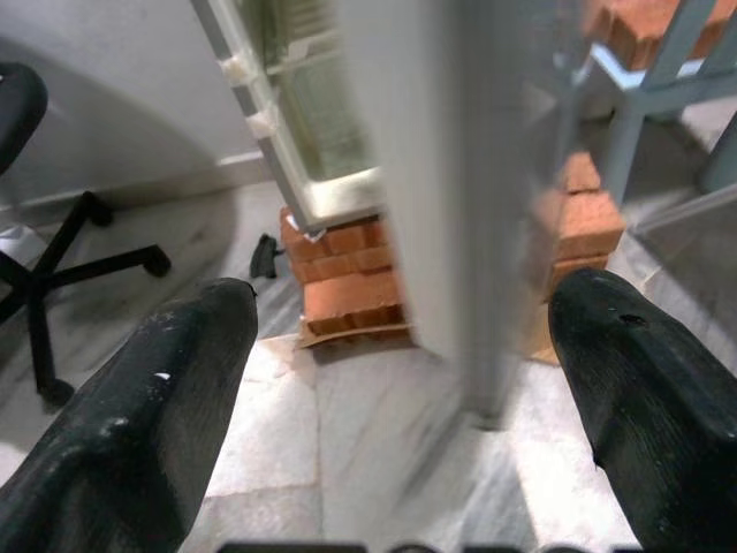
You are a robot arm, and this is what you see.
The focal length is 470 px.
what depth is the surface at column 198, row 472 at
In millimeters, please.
It's about 72 mm away.

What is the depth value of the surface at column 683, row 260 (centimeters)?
The camera is 88.8 cm from the surface at column 683, row 260.

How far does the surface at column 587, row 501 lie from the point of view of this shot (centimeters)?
The surface at column 587, row 501 sits about 69.9 cm away.

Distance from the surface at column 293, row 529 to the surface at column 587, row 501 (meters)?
I'd say 0.468 m.

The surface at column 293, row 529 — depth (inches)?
Roughly 29.9 in from the viewpoint.

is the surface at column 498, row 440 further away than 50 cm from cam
yes

